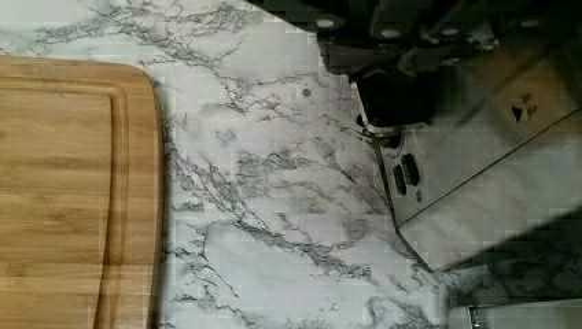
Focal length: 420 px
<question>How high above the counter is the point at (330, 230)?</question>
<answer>0.0 centimeters</answer>
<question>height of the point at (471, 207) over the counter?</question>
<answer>9.7 centimeters</answer>
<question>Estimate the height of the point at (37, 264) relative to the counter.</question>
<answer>1.9 centimeters</answer>
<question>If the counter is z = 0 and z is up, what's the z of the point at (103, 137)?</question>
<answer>1.9 centimeters</answer>
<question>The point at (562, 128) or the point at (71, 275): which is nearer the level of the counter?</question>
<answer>the point at (71, 275)</answer>
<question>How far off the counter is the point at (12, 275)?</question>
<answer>1.9 centimeters</answer>
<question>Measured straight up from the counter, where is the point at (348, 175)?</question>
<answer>0.0 centimeters</answer>
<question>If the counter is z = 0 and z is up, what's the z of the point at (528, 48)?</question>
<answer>15.3 centimeters</answer>
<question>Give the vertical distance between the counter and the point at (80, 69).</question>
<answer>1.9 centimeters</answer>
